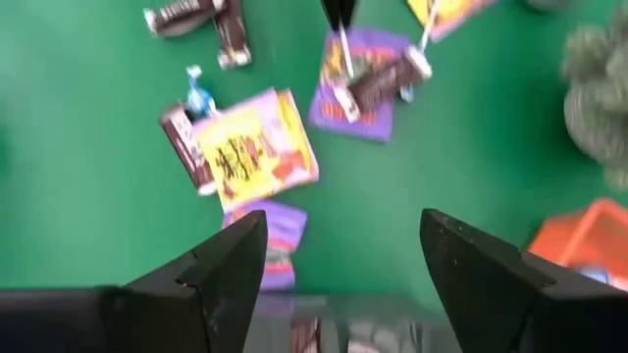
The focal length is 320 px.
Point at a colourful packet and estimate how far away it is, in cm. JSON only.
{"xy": [256, 147], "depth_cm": 26.9}
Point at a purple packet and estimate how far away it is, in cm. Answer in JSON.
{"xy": [376, 45], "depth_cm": 28.7}
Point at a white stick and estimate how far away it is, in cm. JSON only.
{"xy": [343, 34], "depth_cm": 22.0}
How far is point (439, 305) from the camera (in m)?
0.27
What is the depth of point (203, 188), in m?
0.28
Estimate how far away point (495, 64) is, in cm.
28.9
